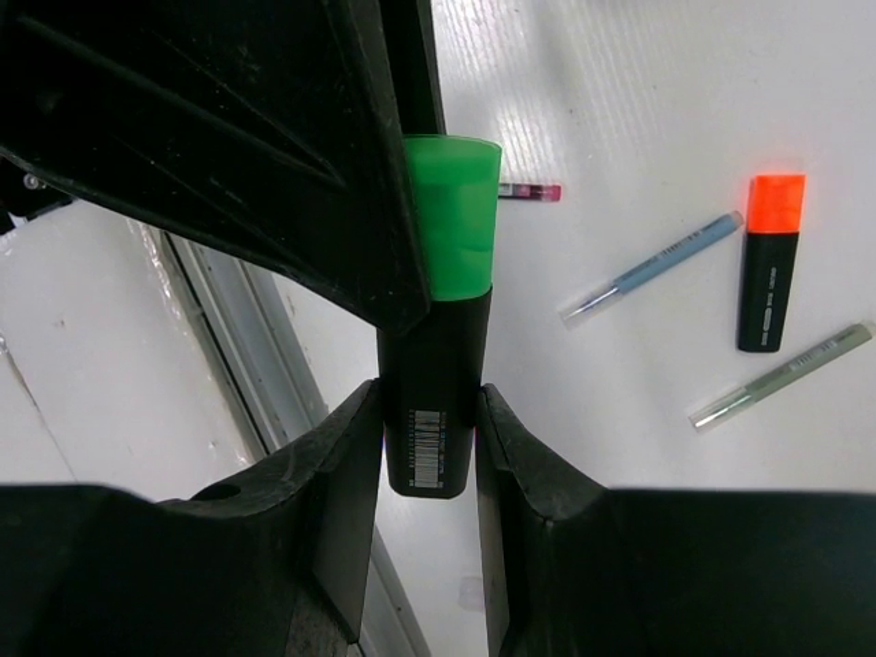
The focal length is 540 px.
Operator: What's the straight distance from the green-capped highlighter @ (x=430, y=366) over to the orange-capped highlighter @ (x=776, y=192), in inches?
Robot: About 10.6 in, straight-line.
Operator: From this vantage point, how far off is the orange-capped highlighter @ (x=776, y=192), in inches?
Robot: 11.8 in, roughly.
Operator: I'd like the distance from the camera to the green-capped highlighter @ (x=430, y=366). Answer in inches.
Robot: I'd say 5.0 in.
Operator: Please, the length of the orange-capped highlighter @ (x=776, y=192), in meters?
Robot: My estimate is 0.104 m.
